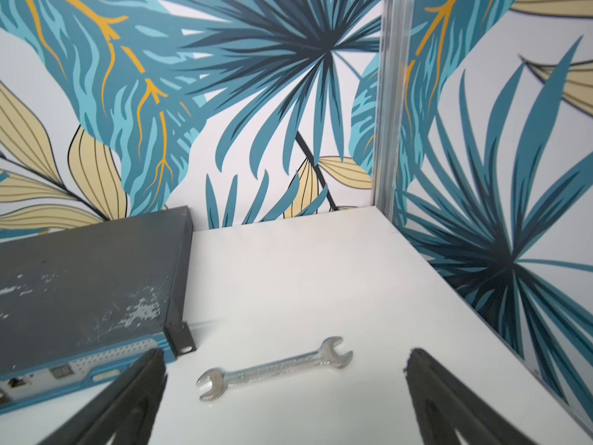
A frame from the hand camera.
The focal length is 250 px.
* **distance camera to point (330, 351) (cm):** 25.4
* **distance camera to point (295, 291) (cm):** 33.2
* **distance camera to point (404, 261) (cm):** 36.7
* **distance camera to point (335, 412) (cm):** 21.4
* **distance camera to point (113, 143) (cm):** 42.0
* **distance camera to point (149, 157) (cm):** 43.9
